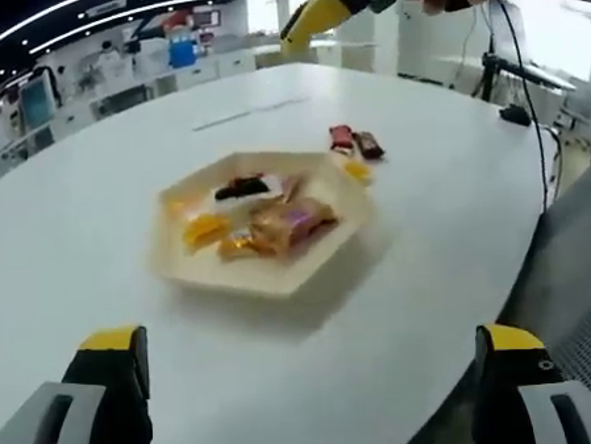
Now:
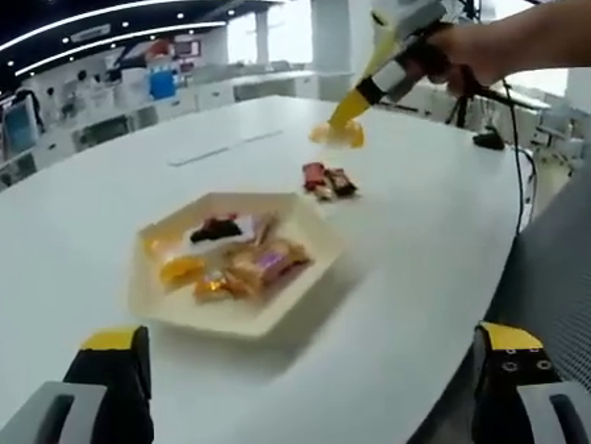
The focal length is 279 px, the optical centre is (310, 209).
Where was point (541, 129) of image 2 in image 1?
[565, 111]
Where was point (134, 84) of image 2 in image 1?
[154, 54]
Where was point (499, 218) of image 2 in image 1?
[526, 190]
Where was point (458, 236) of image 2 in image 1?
[486, 205]
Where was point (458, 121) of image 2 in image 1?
[484, 95]
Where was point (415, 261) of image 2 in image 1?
[444, 227]
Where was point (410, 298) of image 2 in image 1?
[439, 263]
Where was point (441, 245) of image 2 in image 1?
[470, 213]
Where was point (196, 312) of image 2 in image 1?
[220, 271]
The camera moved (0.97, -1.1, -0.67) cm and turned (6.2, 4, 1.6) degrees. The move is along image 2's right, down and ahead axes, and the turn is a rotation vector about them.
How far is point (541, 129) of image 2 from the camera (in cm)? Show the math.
In image 1: (565, 111)
Lens distortion: too large to triangulate
Depth by eye ≈ 247.9 cm
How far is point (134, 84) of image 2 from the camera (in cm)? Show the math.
In image 1: (154, 54)
Lens distortion: too large to triangulate
Depth by eye ≈ 191.2 cm
